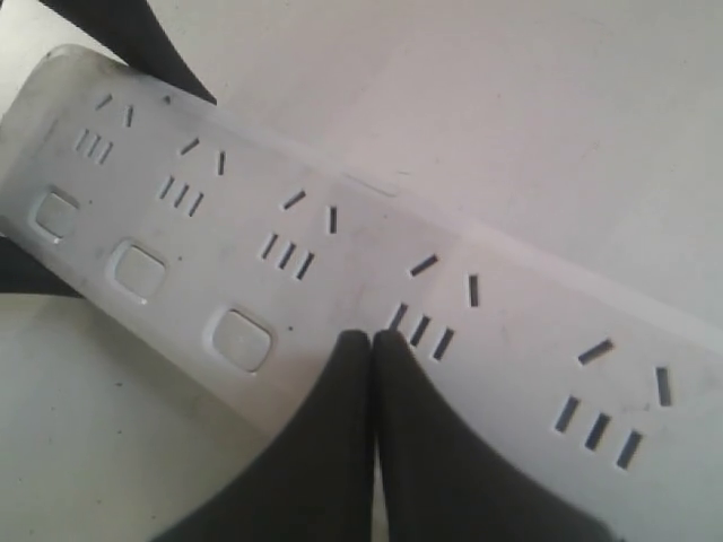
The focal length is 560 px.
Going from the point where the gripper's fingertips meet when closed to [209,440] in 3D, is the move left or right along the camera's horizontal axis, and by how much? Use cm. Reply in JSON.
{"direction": "left", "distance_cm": 4.3}

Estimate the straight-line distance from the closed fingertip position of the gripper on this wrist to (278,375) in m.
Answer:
0.02

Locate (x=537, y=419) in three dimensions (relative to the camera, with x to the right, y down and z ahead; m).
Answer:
(0.036, 0.035, 0.114)

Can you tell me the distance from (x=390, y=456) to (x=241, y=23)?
20.5cm

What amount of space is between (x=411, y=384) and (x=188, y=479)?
94 mm

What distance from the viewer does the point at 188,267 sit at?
0.15 m

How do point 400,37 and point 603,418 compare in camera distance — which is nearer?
point 603,418

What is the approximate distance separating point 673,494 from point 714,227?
0.250 feet

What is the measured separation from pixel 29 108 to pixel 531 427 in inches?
7.37

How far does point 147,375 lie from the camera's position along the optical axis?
17.9cm

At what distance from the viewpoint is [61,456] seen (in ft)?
0.57

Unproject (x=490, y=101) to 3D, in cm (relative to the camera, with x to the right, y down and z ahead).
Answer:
(4.4, -4.9, 18.6)

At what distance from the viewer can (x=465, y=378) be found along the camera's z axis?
12.0 cm

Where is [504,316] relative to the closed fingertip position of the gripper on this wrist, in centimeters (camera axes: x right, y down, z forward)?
(3.2, -1.7, 0.2)

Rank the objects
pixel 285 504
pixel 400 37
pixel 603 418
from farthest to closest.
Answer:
pixel 400 37
pixel 603 418
pixel 285 504

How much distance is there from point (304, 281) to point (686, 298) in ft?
0.32

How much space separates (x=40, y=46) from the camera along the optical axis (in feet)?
0.84

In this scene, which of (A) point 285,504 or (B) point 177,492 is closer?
(A) point 285,504

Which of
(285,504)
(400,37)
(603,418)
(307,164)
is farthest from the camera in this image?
(400,37)

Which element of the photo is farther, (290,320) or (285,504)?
(290,320)

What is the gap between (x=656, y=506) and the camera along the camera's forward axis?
0.10m

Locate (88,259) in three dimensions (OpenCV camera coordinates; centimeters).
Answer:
(-7.6, 0.3, 15.7)

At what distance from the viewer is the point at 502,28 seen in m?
0.20

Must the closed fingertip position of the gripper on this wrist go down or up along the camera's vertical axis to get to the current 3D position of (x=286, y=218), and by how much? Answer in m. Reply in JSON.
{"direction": "up", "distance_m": 0.040}

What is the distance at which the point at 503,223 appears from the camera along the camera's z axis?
16.6 centimetres

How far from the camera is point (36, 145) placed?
182mm

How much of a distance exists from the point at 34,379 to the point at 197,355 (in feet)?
0.29
